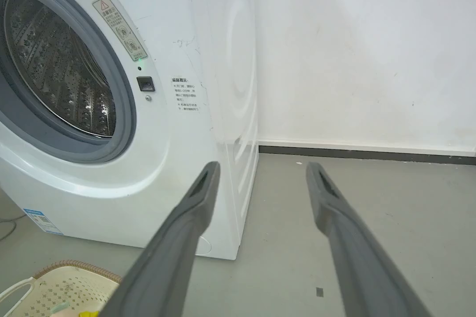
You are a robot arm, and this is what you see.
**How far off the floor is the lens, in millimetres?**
About 592 millimeters

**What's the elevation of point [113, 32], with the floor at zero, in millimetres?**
About 552 millimeters

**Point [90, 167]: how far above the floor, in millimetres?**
About 303 millimeters

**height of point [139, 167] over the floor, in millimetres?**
About 316 millimeters

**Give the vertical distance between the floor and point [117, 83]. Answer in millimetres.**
About 485 millimeters

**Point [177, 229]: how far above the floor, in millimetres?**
About 528 millimeters

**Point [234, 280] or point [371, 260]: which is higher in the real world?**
Point [371, 260]

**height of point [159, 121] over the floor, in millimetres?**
About 422 millimeters

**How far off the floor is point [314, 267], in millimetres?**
About 0 millimeters

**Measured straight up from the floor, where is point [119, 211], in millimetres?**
About 192 millimeters

